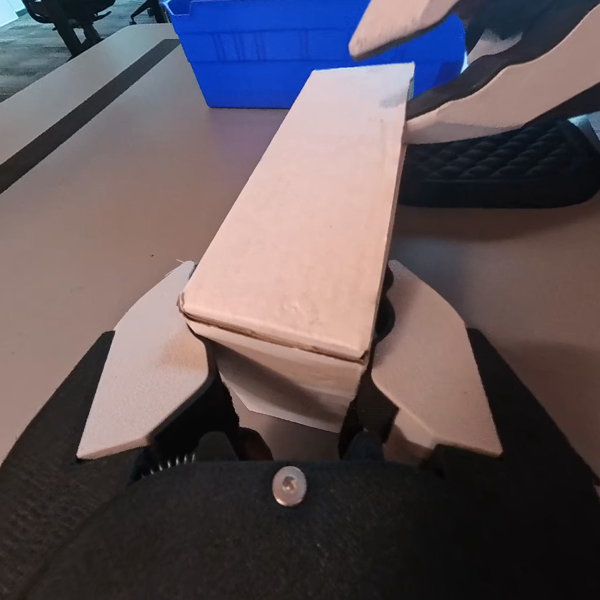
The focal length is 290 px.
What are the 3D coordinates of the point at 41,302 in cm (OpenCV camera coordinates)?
(-19.3, 0.1, 21.4)

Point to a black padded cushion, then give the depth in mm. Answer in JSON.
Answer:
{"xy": [493, 175], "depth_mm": 224}

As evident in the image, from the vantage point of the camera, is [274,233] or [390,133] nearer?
[274,233]

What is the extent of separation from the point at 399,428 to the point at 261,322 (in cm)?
4.0

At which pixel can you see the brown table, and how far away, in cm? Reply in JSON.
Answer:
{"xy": [75, 198], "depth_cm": 27.8}

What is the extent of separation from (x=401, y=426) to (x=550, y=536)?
0.03 m

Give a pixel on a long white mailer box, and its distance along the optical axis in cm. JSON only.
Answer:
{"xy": [306, 217], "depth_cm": 9.1}

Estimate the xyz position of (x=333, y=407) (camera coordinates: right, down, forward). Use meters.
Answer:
(0.012, 0.038, 0.108)

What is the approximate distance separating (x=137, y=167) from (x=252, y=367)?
1.002 feet

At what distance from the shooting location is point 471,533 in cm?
4.7

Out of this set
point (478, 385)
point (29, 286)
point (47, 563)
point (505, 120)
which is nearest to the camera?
point (47, 563)

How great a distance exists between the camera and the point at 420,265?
8.22 inches

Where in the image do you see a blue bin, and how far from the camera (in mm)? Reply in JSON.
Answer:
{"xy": [284, 27], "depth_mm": 267}

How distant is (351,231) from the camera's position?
0.286 ft

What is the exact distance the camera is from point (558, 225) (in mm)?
219

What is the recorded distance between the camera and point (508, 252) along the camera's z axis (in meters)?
0.21

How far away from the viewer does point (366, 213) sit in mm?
90

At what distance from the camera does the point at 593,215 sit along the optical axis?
0.727ft

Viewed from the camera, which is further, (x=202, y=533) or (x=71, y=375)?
(x=71, y=375)

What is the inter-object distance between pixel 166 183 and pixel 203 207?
0.06 meters

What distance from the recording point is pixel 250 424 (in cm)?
16.2
